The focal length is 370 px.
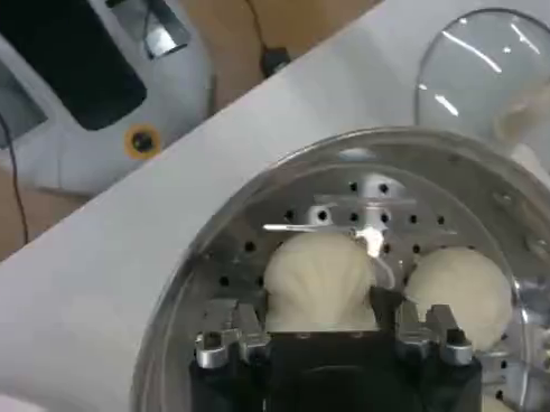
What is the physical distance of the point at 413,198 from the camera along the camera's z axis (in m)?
0.272

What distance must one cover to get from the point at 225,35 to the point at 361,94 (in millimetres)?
859

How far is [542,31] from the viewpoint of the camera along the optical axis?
1.632 feet

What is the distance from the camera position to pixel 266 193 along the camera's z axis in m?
0.255

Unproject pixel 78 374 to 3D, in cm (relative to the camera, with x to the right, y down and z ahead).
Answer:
(-18.7, 16.1, 35.9)

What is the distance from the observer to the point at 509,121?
1.468 ft

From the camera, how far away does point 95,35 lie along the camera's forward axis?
0.800 metres

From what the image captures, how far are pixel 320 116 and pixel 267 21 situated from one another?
902mm

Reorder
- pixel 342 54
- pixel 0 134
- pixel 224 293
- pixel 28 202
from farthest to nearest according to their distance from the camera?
pixel 28 202
pixel 0 134
pixel 342 54
pixel 224 293

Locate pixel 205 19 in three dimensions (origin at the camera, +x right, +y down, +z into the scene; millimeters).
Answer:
(-214, -579, 1158)

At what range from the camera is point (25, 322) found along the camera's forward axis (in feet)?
1.173

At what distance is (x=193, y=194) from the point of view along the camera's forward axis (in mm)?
396

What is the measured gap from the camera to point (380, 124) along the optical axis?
0.446 m

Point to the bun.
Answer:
[318,280]

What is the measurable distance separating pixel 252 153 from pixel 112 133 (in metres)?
0.586

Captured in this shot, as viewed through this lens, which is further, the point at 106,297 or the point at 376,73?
the point at 376,73

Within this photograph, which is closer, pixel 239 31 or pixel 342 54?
pixel 342 54

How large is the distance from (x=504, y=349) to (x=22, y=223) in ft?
3.898
